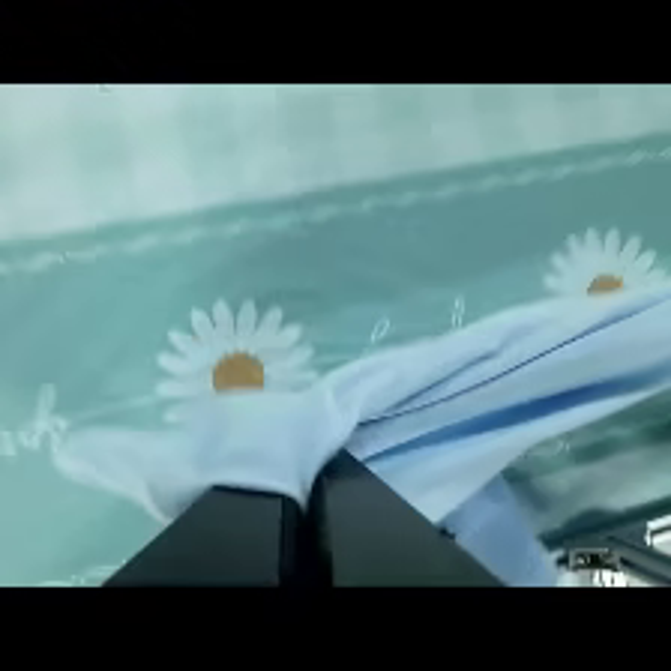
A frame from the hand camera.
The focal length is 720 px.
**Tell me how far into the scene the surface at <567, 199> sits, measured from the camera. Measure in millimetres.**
585

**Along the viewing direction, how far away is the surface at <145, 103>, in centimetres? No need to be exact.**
52

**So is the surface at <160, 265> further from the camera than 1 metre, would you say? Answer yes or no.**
No

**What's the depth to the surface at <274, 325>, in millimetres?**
524

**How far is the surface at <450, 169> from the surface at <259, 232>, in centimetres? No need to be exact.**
16

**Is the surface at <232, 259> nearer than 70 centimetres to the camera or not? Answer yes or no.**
Yes

